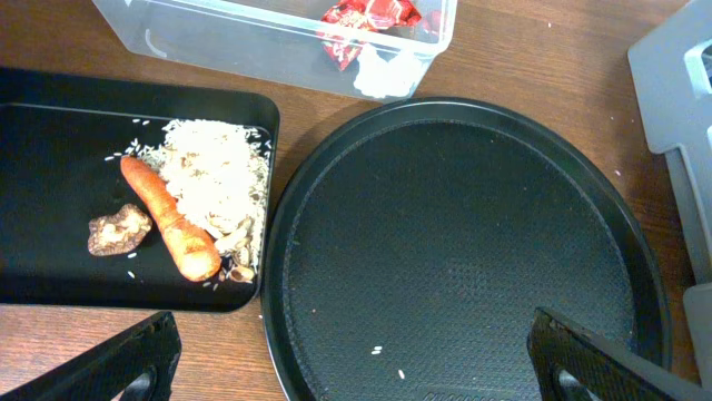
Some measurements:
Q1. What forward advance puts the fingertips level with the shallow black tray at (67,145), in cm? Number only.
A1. 22.8

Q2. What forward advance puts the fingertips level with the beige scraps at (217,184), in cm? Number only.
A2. 20.2

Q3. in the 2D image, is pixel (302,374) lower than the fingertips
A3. yes

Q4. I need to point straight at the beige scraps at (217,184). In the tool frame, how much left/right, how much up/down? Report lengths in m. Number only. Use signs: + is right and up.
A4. [-0.114, -0.046]

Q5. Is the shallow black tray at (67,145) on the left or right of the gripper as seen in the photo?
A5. left

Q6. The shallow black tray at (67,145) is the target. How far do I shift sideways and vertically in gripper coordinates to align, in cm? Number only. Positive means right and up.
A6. [-25.1, -2.0]

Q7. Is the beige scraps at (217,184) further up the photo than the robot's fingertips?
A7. yes

